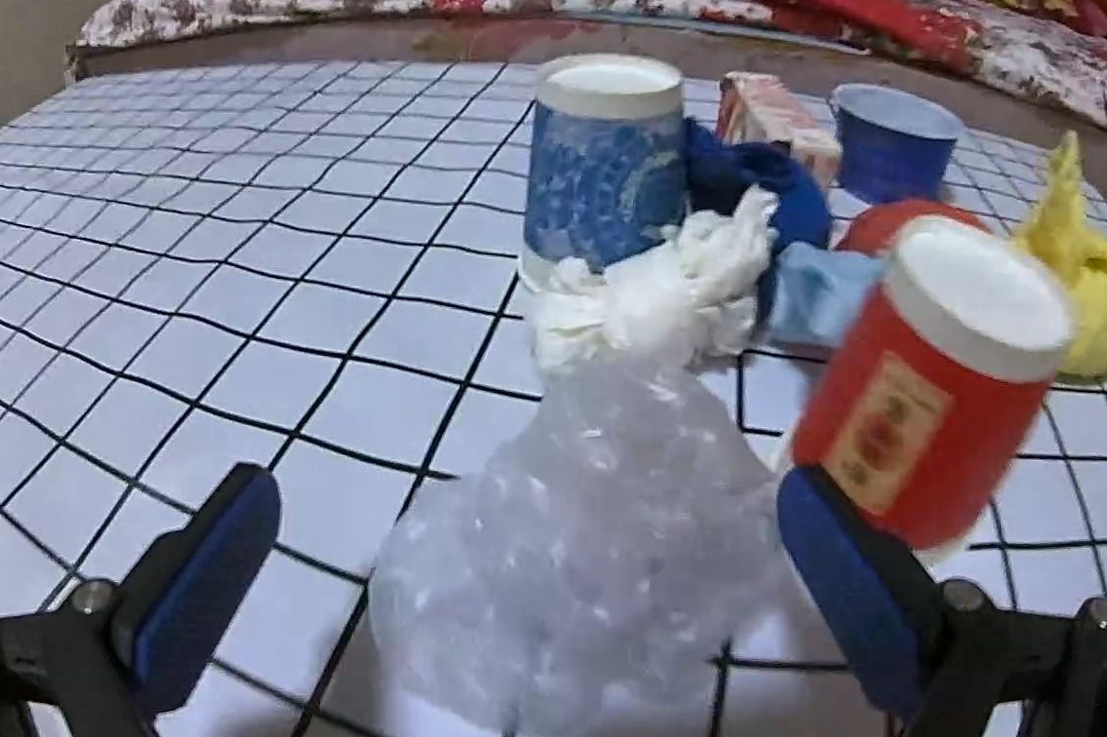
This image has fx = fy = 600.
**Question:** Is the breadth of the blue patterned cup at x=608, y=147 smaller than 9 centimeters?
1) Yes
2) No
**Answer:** 1

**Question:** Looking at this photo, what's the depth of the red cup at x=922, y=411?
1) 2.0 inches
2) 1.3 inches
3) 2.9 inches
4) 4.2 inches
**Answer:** 4

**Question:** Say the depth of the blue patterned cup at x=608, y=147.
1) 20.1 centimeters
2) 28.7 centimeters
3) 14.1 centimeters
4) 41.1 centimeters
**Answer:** 1

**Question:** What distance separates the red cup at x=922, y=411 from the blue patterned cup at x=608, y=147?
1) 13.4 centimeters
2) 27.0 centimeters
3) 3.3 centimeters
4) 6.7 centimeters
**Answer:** 1

